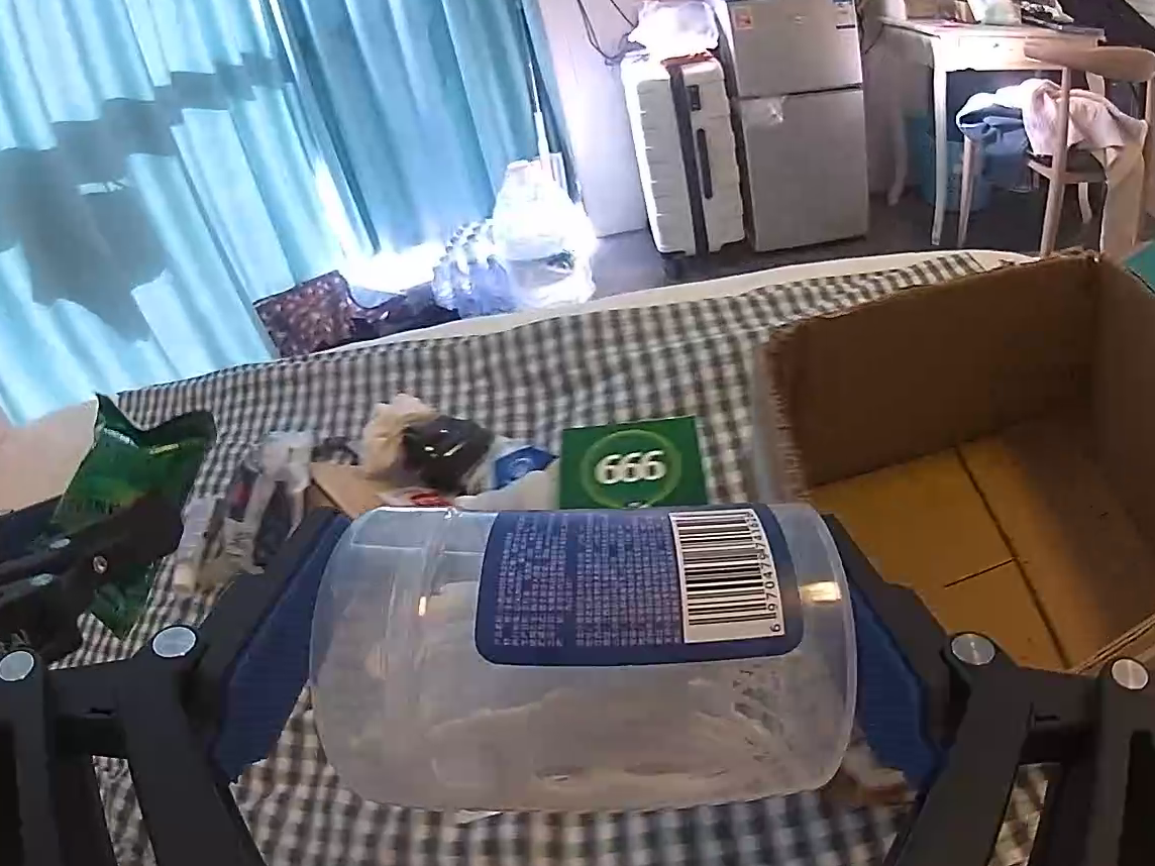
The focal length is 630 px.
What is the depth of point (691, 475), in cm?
36.6
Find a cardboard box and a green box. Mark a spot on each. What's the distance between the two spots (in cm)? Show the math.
Cardboard box: at (1032, 445), depth ≈ 37.2 cm
Green box: at (639, 463), depth ≈ 37.8 cm
Offset across the image ≈ 30.3 cm
Depth offset = 37.8 − 37.2 = 0.6 cm
Straight-line distance = √(offset across the image² + depth offset²) = √(30.3² + 0.6²) = 30.3 cm
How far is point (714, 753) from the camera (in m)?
0.077
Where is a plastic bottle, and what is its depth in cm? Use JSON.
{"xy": [494, 659], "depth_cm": 8.2}
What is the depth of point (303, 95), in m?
1.991
